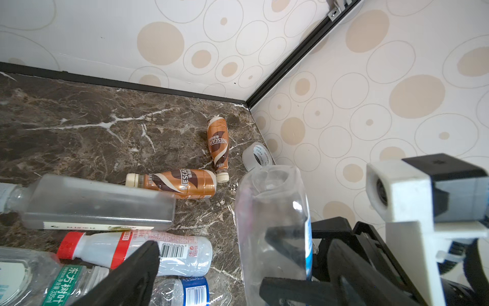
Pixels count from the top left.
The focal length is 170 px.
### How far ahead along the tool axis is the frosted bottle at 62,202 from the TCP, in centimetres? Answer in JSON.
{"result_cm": 10.7}

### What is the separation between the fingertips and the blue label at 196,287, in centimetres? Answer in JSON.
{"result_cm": 23.8}

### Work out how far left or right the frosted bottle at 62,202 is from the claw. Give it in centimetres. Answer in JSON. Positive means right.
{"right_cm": -22.4}

